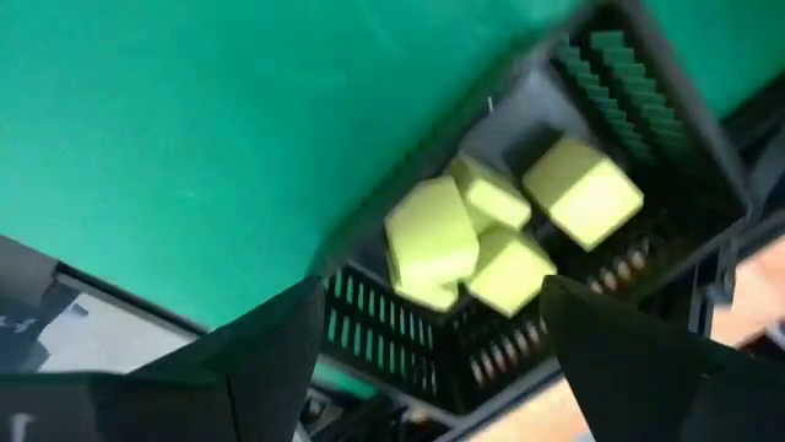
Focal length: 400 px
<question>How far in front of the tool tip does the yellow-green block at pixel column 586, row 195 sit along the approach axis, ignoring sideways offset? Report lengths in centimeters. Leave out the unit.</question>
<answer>6.1</answer>
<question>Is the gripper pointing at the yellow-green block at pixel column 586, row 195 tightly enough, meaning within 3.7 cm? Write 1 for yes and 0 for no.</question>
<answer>0</answer>
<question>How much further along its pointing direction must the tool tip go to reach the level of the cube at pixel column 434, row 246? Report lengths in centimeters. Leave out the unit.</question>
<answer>5.2</answer>
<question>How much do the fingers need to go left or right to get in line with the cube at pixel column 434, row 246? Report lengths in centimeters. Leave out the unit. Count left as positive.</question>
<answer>-0.5</answer>
